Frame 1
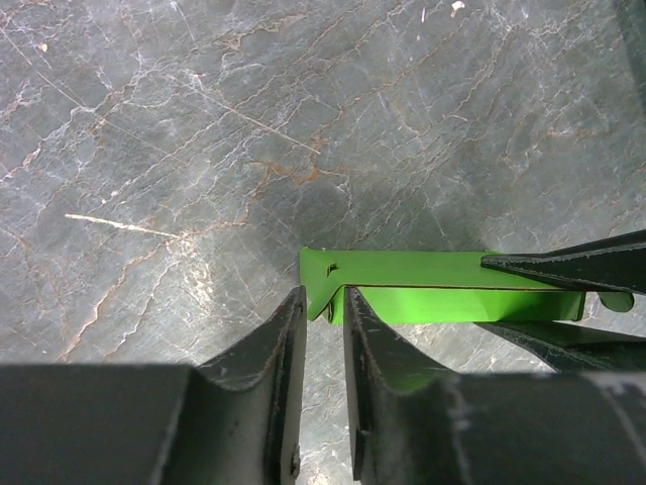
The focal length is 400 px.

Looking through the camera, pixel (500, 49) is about 25 cm away.
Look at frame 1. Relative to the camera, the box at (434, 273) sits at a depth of 19 cm.
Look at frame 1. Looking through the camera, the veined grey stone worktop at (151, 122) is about 21 cm away.
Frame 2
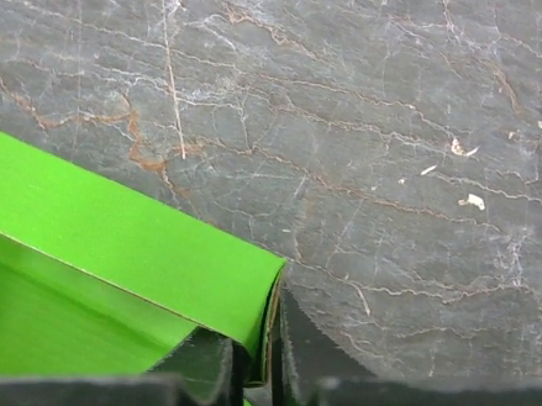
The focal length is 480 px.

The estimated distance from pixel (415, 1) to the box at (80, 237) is 20 cm.
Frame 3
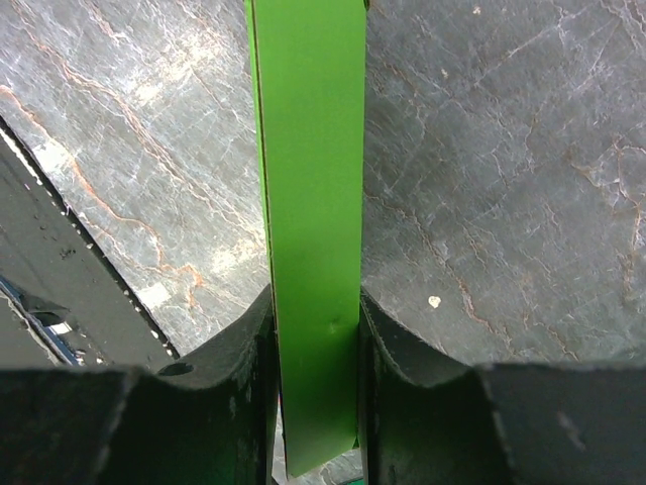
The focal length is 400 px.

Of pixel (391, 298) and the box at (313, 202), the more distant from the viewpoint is pixel (391, 298).
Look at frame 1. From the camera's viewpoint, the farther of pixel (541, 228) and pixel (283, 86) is pixel (541, 228).
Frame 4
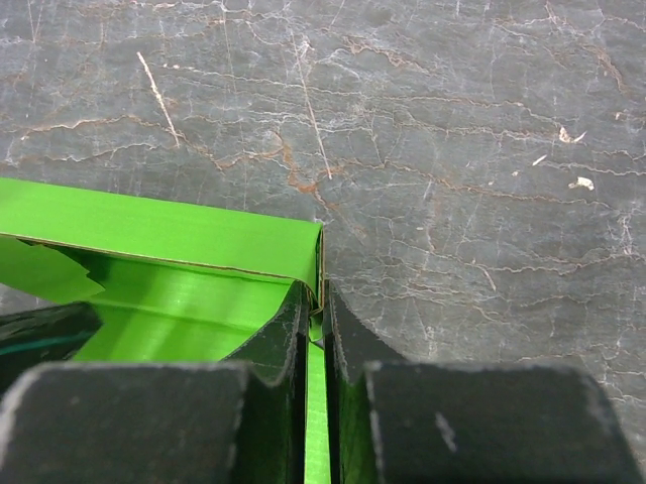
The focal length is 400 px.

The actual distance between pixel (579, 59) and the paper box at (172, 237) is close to 21 cm.
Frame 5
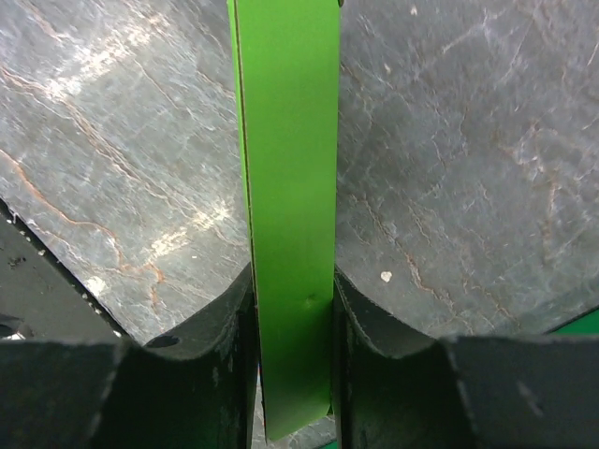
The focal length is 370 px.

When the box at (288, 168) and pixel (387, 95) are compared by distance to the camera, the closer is the box at (288, 168).
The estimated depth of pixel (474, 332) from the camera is 23 cm.
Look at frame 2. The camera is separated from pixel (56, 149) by 20 cm.
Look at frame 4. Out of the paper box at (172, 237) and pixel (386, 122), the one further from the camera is pixel (386, 122).
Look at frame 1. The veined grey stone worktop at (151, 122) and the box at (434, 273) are 17 cm apart.
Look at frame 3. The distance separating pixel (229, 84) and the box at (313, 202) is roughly 12 cm.
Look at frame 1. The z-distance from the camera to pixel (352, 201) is 24 cm.
